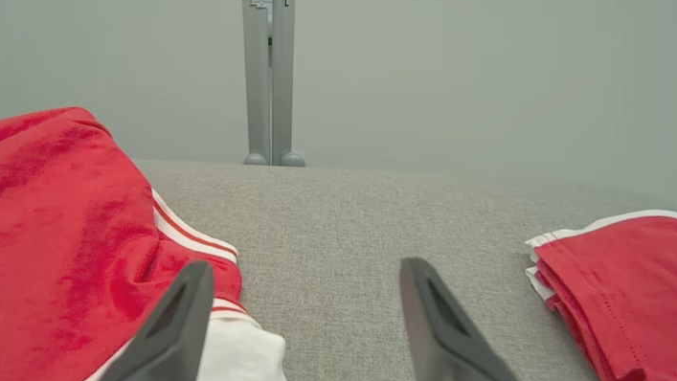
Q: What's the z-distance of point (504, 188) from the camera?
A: 0.428 m.
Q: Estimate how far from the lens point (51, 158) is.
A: 0.274 m.
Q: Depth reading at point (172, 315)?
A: 0.086 m.
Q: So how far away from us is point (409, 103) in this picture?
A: 0.728 m.
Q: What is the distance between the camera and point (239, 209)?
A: 0.353 m.
